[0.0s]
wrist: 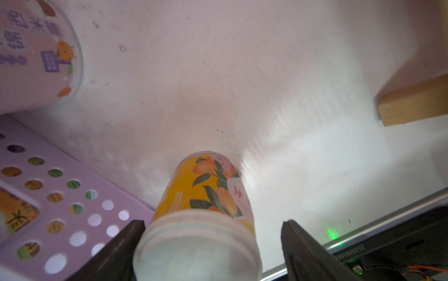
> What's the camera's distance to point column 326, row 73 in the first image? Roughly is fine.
4 in
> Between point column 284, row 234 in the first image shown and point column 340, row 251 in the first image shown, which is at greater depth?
point column 340, row 251 in the first image shown
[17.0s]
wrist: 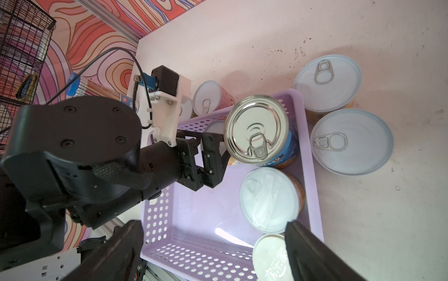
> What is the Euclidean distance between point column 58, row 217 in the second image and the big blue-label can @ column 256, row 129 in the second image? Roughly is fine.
8 in
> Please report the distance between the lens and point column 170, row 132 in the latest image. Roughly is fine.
8 in
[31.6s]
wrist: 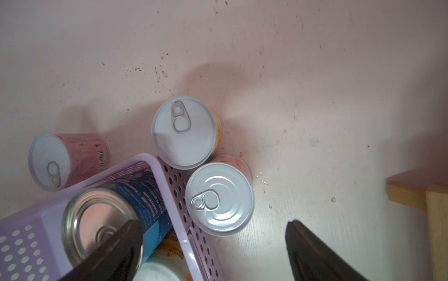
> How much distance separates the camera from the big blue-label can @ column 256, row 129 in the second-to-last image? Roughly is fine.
8 in
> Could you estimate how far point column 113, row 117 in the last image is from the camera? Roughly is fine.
10 in
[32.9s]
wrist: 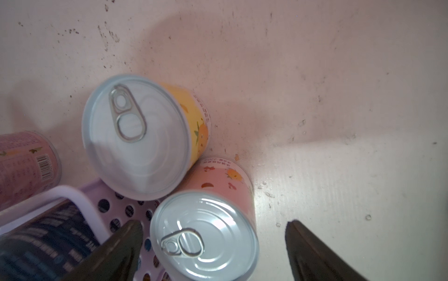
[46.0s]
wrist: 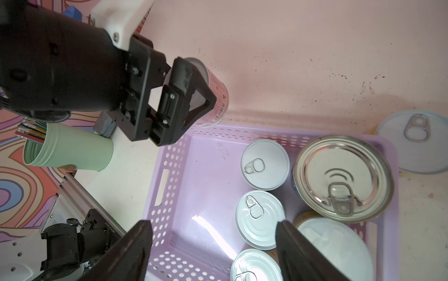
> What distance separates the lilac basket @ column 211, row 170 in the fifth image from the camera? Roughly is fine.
14 in
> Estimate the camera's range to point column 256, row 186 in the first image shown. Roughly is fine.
6 in
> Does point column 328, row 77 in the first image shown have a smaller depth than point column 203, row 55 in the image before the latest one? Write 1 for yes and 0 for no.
1
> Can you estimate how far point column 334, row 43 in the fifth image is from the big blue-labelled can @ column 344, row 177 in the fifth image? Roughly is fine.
11 in
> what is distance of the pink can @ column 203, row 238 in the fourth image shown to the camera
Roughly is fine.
4 in
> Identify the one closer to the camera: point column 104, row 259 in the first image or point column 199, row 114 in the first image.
point column 104, row 259 in the first image
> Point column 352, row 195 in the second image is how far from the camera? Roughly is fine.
9 in
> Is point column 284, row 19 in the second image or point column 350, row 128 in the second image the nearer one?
point column 350, row 128 in the second image
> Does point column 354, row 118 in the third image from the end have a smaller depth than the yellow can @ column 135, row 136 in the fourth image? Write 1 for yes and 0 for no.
0
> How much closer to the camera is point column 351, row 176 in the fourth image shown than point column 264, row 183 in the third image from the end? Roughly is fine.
3 in
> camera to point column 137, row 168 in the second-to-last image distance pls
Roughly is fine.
4 in
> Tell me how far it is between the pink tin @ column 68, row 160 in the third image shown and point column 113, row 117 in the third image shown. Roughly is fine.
3 in
